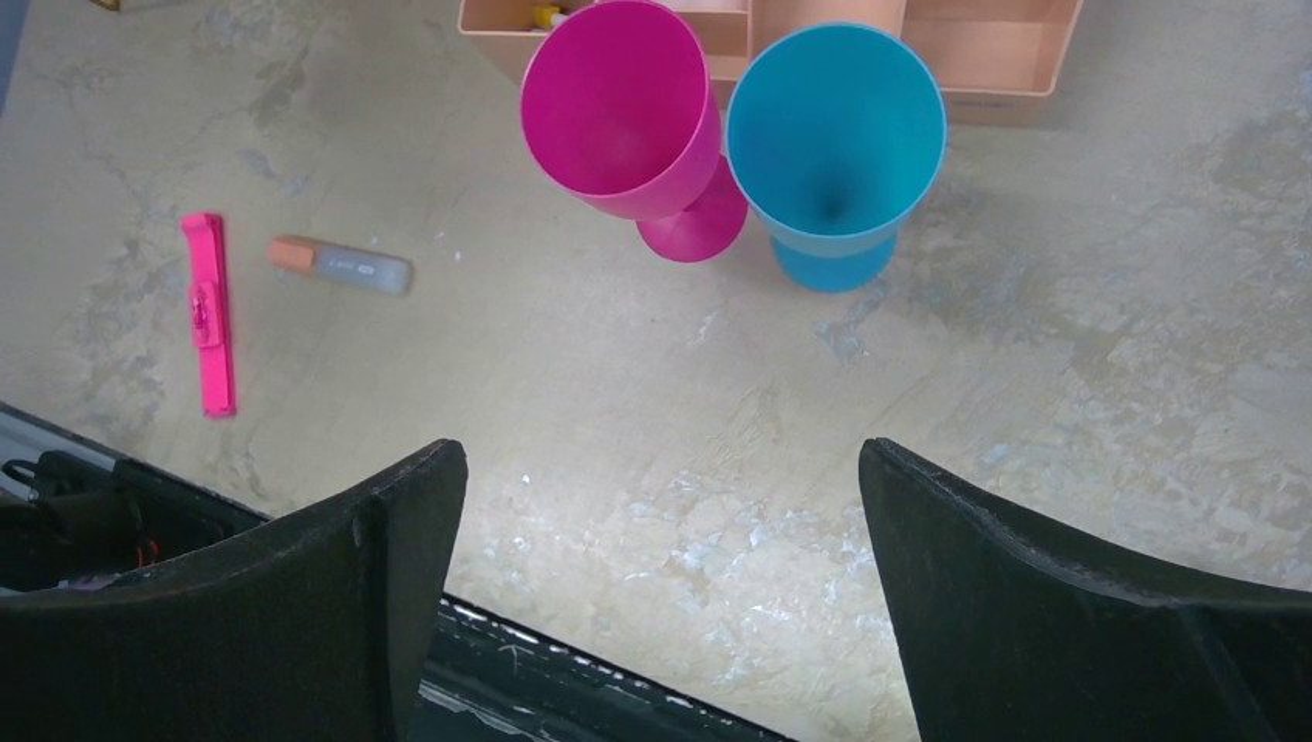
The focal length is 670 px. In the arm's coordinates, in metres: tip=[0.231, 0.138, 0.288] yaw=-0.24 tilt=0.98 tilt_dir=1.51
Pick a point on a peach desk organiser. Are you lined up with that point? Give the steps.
Peach desk organiser: pixel (990, 45)
Where the gripper would land if it went straight down: (783, 432)
Error right in the picture ≈ 0.126 m
Error up in the picture ≈ 0.230 m
Picture right, in the arm's axes = (cos(yaw), sin(yaw)) = (cos(-0.24), sin(-0.24)) = (0.971, -0.238)
Picture up, in the arm's axes = (-sin(yaw), cos(yaw)) = (0.238, 0.971)
Move = error right × picture right + error up × picture up = 0.126 × (0.971, -0.238) + 0.230 × (0.238, 0.971) = (0.177, 0.193) m
New position = tip + move = (0.231, 0.138) + (0.177, 0.193) = (0.408, 0.331) m
Distance to move = √(0.177² + 0.193²) = 0.262 m
Lined up (within 0.02 m)? 0.262 ≥ 0.02, so no
